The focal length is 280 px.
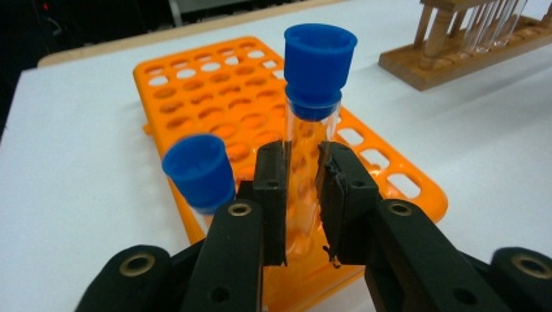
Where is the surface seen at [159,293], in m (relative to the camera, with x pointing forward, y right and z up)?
(0.055, -0.023, -0.027)

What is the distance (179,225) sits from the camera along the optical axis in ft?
0.631

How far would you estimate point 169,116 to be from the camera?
0.647 feet

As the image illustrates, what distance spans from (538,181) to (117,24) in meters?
1.870

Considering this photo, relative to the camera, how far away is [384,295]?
2.61 inches

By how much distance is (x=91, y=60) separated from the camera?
14.65 inches

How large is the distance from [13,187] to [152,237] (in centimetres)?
13.4

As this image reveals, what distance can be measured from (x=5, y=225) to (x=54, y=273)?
0.209ft

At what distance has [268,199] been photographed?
7.6cm

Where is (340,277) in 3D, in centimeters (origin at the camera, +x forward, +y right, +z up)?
(11.2, 2.6, -4.8)

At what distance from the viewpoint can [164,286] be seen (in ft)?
0.188

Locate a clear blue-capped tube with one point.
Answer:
[313,111]

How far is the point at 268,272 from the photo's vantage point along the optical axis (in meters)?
0.100

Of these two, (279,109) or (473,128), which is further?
(473,128)

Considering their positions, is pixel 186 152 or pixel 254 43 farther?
pixel 254 43

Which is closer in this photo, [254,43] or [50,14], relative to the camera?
[254,43]

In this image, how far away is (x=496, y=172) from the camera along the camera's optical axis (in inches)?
8.41

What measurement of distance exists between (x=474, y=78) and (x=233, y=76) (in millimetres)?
263
